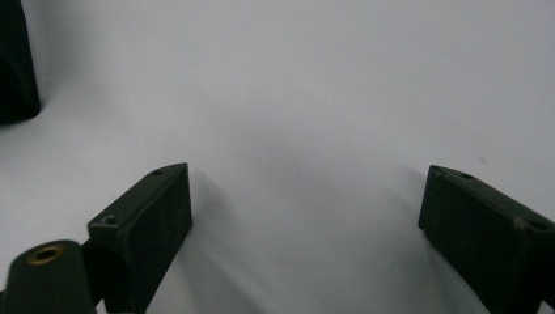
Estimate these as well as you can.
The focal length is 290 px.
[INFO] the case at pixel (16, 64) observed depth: 113mm.
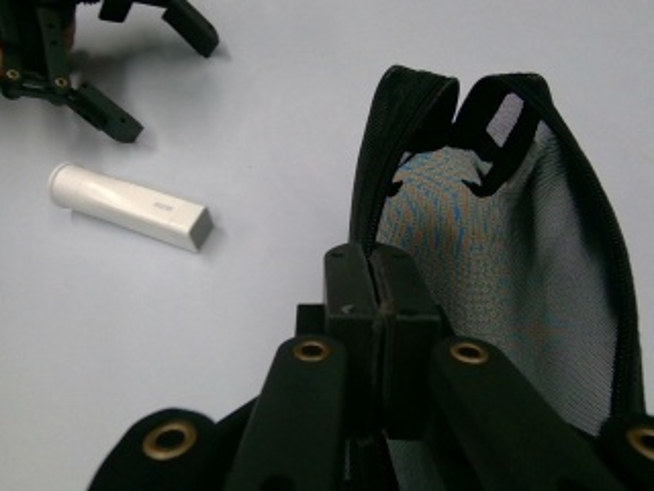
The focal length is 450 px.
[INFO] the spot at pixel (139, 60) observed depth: 334mm.
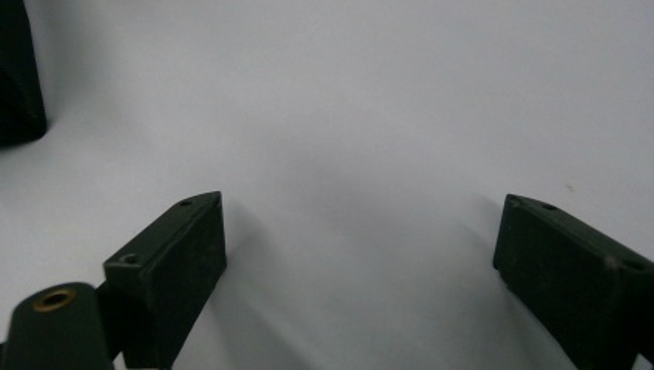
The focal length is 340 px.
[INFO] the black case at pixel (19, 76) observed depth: 114mm.
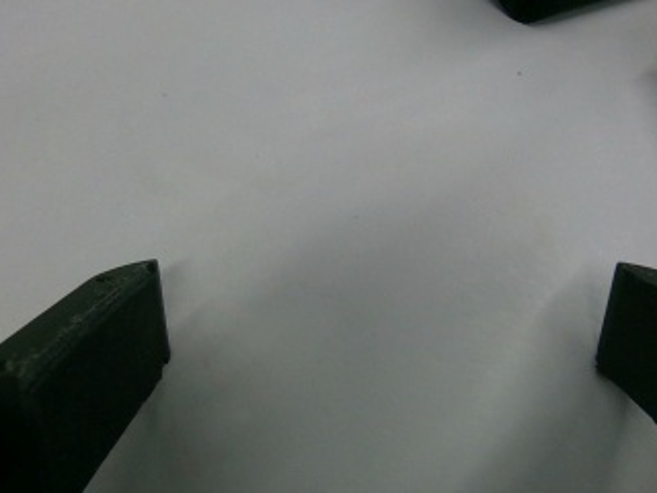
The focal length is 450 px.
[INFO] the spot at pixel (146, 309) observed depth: 80mm.
